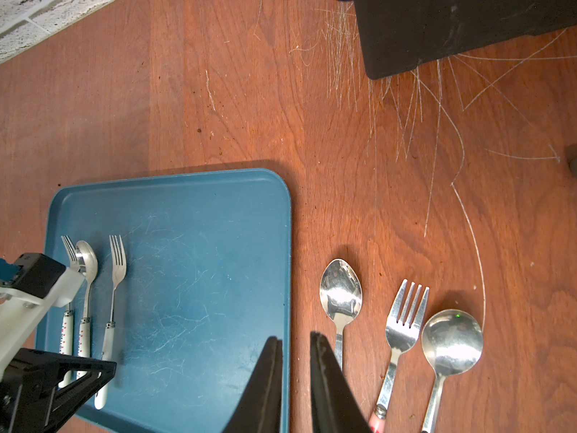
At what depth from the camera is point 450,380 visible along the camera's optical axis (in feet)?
0.562

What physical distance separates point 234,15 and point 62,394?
1.322 feet

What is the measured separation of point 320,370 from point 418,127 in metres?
0.188

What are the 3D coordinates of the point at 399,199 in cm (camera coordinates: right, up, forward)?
(9.1, 1.3, 19.4)

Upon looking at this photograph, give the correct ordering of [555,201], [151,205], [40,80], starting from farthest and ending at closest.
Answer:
[40,80] → [151,205] → [555,201]

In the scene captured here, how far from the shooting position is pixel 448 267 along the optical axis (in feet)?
0.579

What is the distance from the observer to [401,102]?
200 millimetres

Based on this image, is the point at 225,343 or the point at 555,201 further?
the point at 225,343

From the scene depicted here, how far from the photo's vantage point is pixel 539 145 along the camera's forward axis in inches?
6.33

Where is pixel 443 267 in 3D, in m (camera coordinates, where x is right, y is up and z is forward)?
(0.117, -0.036, 0.178)

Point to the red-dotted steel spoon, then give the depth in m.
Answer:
(86, 261), 0.321 m

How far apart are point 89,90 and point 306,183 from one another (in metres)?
0.377

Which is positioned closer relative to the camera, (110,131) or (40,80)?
(110,131)

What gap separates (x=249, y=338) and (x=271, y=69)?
0.253 meters

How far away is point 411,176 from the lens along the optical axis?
192 millimetres

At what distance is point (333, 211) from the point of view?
0.216 metres

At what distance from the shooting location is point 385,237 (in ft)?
0.644

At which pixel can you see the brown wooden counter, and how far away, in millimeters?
(225, 113), 273 millimeters

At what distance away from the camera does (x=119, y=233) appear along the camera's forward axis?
0.318 meters
